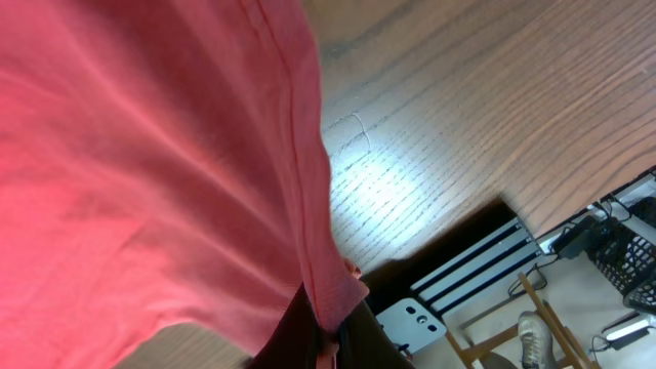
Prompt: Quick one: depth of the spot at pixel (412, 36), in cm? Answer in a sentence.
Response: The camera is separated from the spot at pixel (412, 36) by 19.7 cm.

Prompt: If I'm looking through this camera, how far away is the spot at pixel (450, 244), in cm? Answer in a sentence.
Response: From where the picture was taken, the spot at pixel (450, 244) is about 27.6 cm away.

Prompt: Farther one, the spot at pixel (626, 256) or the spot at pixel (164, 197)? Answer in a sentence.
Response: Checking the spot at pixel (626, 256) against the spot at pixel (164, 197), the farther from the camera turns out to be the spot at pixel (626, 256).

Prompt: How far does the camera sit from the spot at pixel (82, 68), in cm? Answer in a sentence.
Response: By my estimate, the spot at pixel (82, 68) is 18.1 cm from the camera.

Prompt: What's the as-the-crow-flies distance from the spot at pixel (208, 212) to the spot at pixel (450, 244), in cm? Answer in a sentence.
Response: The segment joining the spot at pixel (208, 212) and the spot at pixel (450, 244) has a length of 19.2 cm.

Prompt: How far apart are the spot at pixel (412, 36) and the spot at pixel (164, 197) in real space, point to point, in cm? Answer in a sentence.
Response: The direct distance between the spot at pixel (412, 36) and the spot at pixel (164, 197) works out to 18.2 cm.

Prompt: How far apart are the spot at pixel (626, 256) and the spot at pixel (406, 112) in real space, point to point, in cm? Answer in a sentence.
Response: The 3D distance between the spot at pixel (626, 256) and the spot at pixel (406, 112) comes to 170.7 cm.

Prompt: In this picture, how far from the camera is the spot at pixel (208, 212), in cm? Answer in a sentence.
Response: The spot at pixel (208, 212) appears at a camera distance of 21.3 cm.

